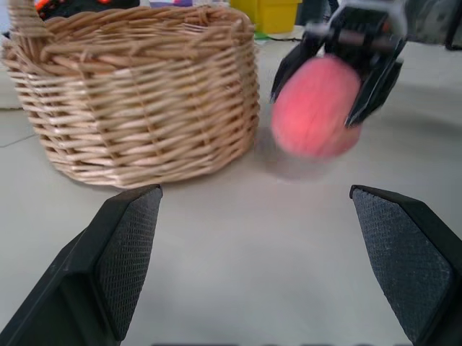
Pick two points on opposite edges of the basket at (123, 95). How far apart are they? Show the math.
Actual size ≈ 17.6 cm
Endpoints: (18, 92), (259, 99)
Size in pixels = √((259 - 18)² + (99 - 92)²) = 241 px
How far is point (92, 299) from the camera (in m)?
0.061
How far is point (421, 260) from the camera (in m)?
0.067
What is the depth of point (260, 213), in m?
0.205
